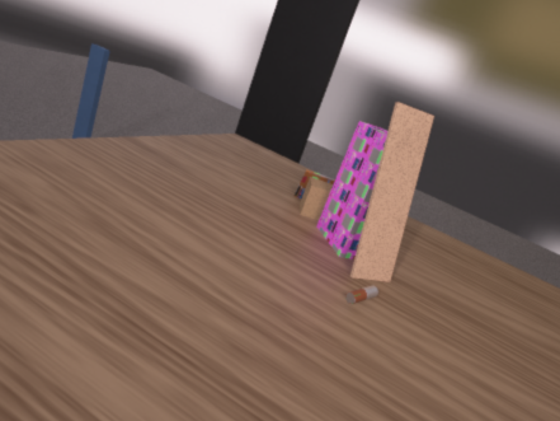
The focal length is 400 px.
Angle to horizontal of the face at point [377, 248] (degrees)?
75 degrees.
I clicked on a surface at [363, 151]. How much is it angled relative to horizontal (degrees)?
90 degrees.
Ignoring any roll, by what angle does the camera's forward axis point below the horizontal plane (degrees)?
21 degrees.
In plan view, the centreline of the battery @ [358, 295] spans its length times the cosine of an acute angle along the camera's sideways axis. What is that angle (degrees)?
40 degrees.
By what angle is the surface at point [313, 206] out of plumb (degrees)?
0 degrees.
